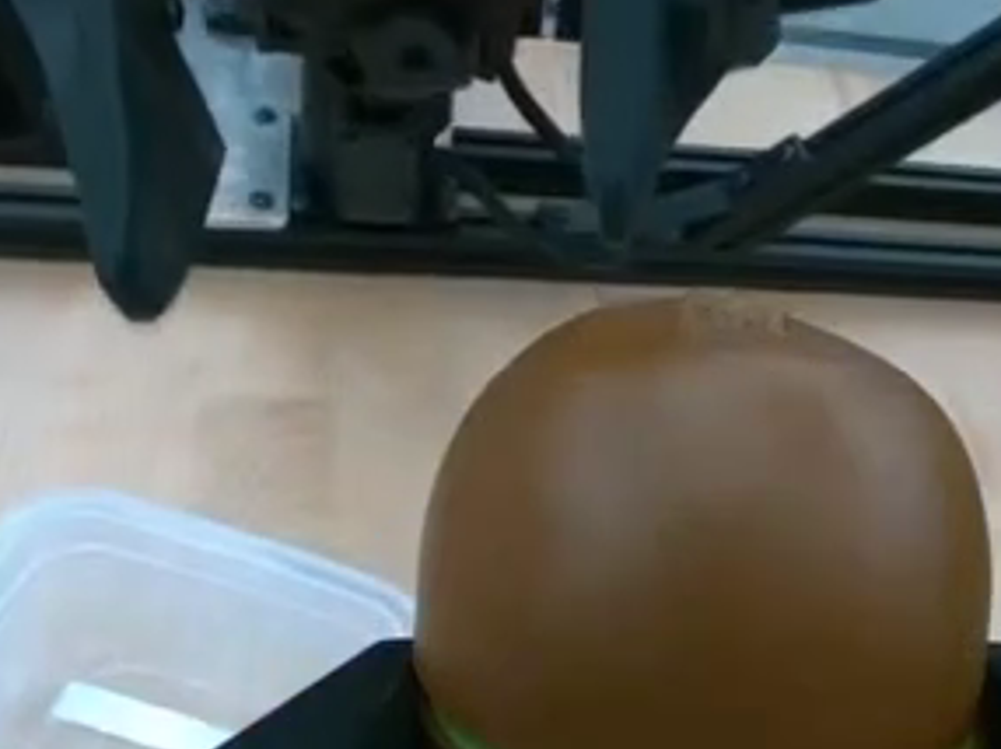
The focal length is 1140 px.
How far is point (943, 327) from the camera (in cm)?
49.9
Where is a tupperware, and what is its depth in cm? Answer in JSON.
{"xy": [5, 726], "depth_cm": 30.7}
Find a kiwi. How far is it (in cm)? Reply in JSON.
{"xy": [701, 638], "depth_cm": 8.1}
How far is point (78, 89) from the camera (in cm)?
15.6
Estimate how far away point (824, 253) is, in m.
0.49
